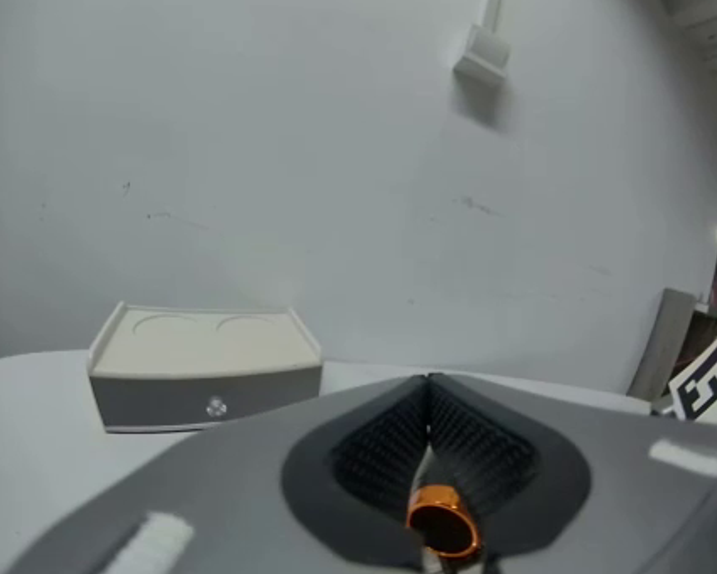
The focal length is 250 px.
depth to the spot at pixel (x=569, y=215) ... 41.4cm
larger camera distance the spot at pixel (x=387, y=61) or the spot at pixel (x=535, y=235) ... The spot at pixel (x=535, y=235)
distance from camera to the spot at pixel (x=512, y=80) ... 32.9cm
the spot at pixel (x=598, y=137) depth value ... 36.7cm
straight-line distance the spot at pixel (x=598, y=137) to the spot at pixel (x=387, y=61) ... 52.7cm
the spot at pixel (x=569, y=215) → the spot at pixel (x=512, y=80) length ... 31.4cm
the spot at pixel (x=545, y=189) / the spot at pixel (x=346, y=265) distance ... 42.0cm
